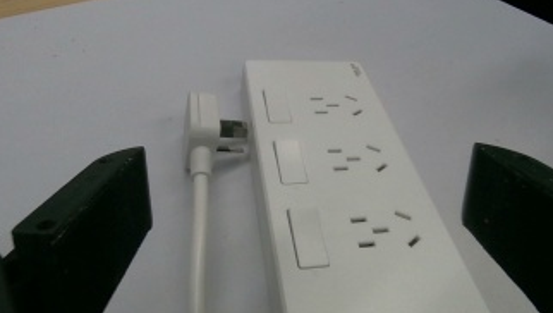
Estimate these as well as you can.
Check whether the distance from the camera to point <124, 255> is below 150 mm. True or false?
true
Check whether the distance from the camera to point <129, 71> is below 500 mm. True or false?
true
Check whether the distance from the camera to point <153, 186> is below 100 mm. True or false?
false
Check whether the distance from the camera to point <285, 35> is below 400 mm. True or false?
true
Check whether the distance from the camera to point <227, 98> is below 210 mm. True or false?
false
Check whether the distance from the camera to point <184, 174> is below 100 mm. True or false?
false
